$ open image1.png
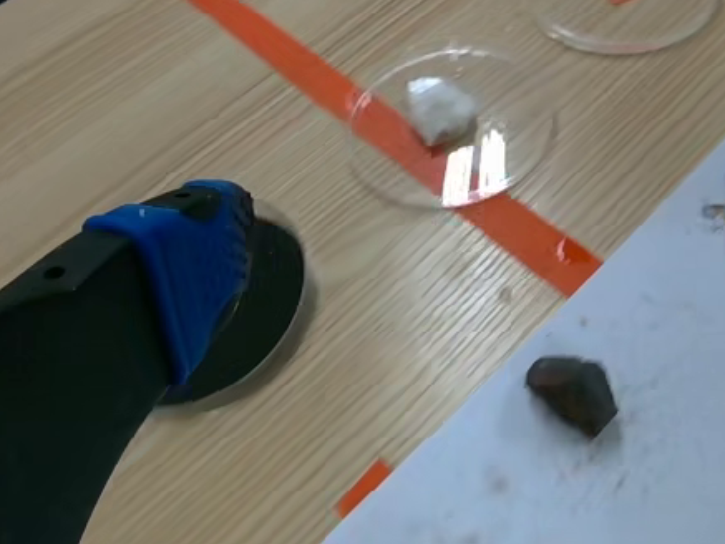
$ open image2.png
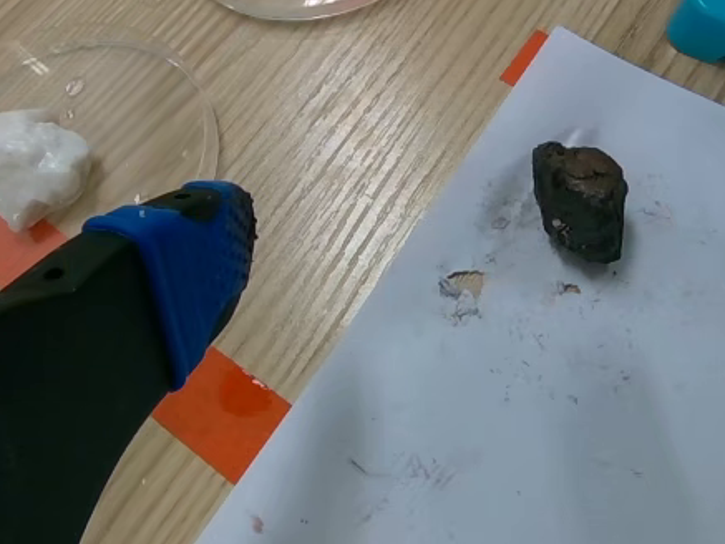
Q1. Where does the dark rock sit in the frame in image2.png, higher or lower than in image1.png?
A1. higher

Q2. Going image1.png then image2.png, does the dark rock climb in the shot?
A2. yes

